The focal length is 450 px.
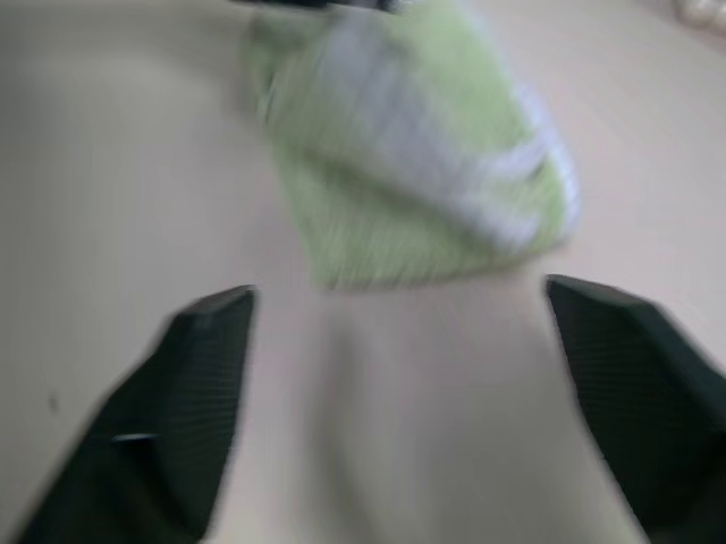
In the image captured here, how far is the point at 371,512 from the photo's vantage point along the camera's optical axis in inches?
4.78

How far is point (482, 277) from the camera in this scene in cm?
17.5

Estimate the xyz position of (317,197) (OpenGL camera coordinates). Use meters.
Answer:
(-0.017, 0.031, -0.190)

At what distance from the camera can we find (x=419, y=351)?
0.153m

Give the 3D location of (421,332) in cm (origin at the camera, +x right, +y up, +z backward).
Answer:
(2.3, -2.1, -15.7)

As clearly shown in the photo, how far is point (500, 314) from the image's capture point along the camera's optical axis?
0.164 metres

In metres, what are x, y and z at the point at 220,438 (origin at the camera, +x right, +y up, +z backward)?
(-0.023, -0.029, -0.077)

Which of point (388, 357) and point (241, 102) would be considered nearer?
point (388, 357)

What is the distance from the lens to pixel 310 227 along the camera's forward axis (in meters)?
0.182

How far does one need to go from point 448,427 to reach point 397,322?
1.57 inches

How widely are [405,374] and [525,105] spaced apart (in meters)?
0.189

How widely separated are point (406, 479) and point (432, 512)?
0.011 m

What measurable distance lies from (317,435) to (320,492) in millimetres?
15

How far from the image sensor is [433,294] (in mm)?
167

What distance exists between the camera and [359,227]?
0.598ft

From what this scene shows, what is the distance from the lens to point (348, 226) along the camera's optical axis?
7.19 inches

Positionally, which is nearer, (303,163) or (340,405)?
(340,405)

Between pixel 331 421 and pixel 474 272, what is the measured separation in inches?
3.21

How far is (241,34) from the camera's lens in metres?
0.259

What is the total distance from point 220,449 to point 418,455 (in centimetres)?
7.3

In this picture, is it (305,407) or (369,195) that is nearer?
(305,407)
